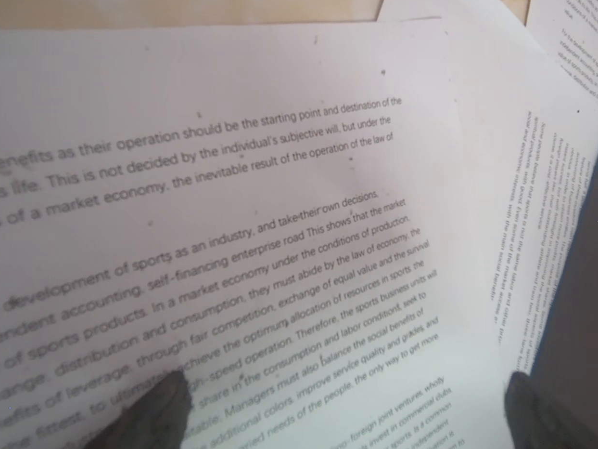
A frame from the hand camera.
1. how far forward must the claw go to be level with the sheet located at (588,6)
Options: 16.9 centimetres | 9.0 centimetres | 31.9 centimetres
16.9 centimetres
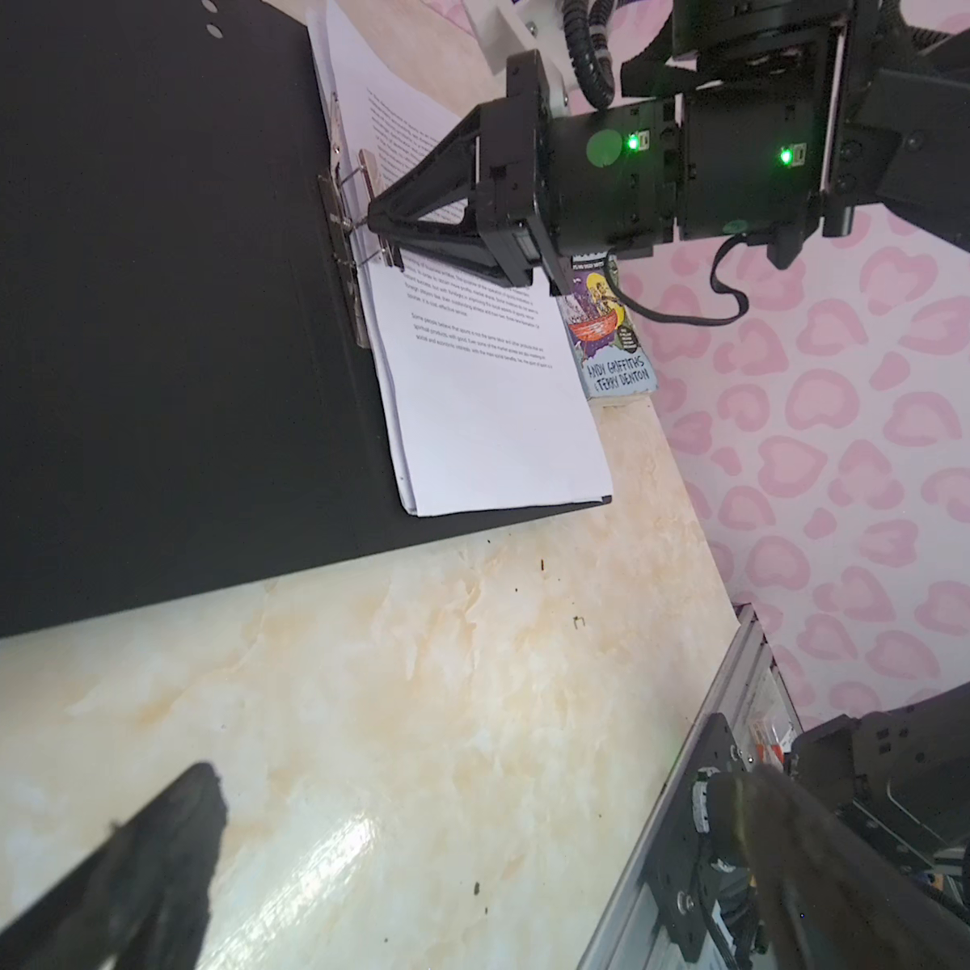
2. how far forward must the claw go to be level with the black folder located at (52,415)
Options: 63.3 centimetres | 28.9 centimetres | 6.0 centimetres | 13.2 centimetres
13.2 centimetres
